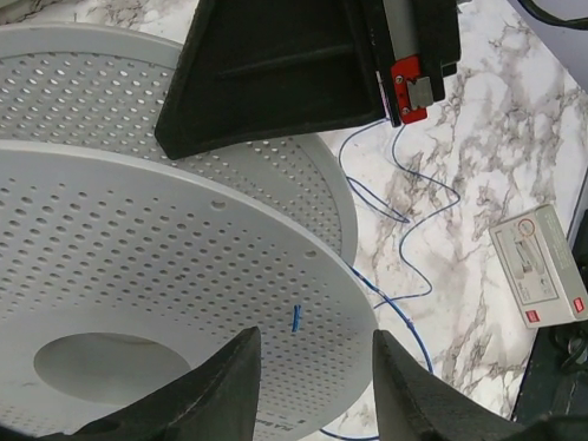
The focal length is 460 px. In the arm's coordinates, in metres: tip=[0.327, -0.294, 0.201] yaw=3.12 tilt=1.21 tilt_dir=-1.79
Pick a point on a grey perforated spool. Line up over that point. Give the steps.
Grey perforated spool: at (64, 84)
Where the gripper would land: (299, 345)
Gap right in the picture: about -0.084 m
Gap up in the picture: about 0.079 m
Picture right, in the arm's axes = (cos(yaw), sin(yaw)) = (cos(3.12), sin(3.12)) = (-1.000, 0.022)
Picture up, in the arm's axes = (-sin(yaw), cos(yaw)) = (-0.022, -1.000)
Move = gap right * picture right + gap up * picture up = -0.084 * (-1.000, 0.022) + 0.079 * (-0.022, -1.000) = (0.082, -0.081) m
Goal = tip + move = (0.327, -0.294) + (0.082, -0.081) = (0.409, -0.375) m
Length of the move = sqrt(0.082^2 + (-0.081)^2) = 0.115 m
Lined up already (within 0.02 m)? 0.115 >= 0.02, so no
